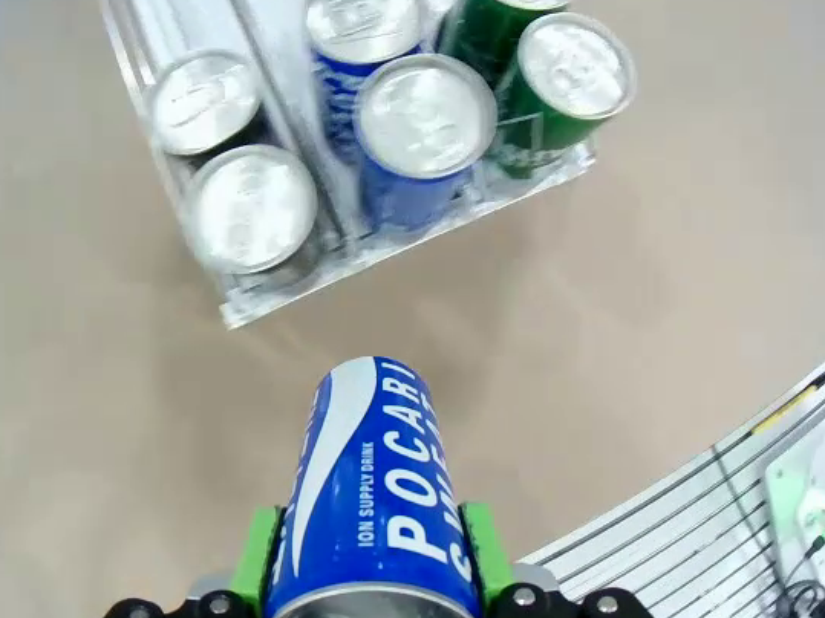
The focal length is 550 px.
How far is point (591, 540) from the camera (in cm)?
49.2
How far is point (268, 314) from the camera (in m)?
0.338
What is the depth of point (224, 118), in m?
0.210
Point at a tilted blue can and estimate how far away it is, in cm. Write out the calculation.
Location: (372, 494)
Edges: (278, 531), (465, 539)
Apparent size = √((465 - 278)² + (539 - 531)²) = 187 px
Real size ≈ 4.5 cm
Depth = focal length × real size / apparent size = 550 × 4.5 / 187 = 13.2 cm
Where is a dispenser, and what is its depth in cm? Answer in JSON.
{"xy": [250, 302], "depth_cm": 32.2}
